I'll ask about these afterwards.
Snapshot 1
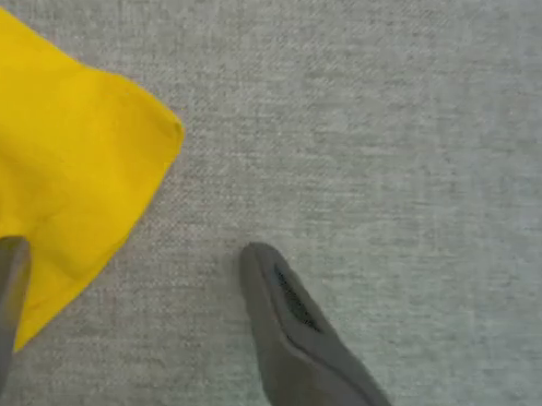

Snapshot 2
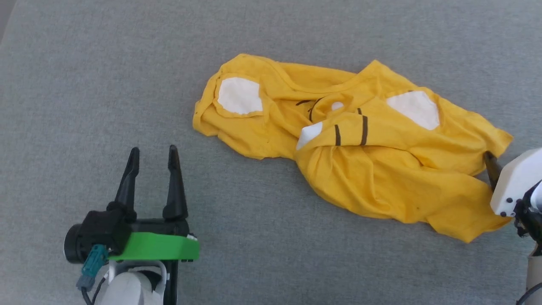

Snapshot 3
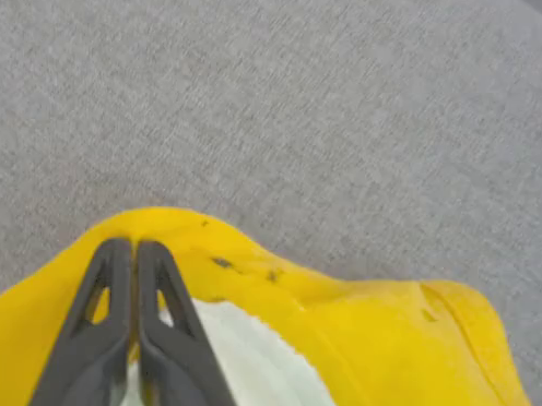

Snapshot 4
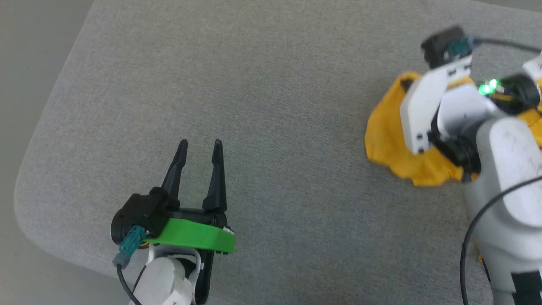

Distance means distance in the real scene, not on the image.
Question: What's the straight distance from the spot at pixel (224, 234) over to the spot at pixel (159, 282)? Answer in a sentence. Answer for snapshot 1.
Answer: As the crow flies, the spot at pixel (224, 234) to the spot at pixel (159, 282) is 1.7 centimetres.

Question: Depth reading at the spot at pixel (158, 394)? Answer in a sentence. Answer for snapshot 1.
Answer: Along the camera's viewing axis, the spot at pixel (158, 394) is 10.6 centimetres out.

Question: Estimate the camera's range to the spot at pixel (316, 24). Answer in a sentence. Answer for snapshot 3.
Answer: The estimated depth of the spot at pixel (316, 24) from the camera is 19.3 centimetres.

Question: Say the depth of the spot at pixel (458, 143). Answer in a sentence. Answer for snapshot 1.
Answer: From where the picture was taken, the spot at pixel (458, 143) is about 13.2 centimetres away.

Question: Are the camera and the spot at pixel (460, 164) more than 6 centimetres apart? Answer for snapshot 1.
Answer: yes

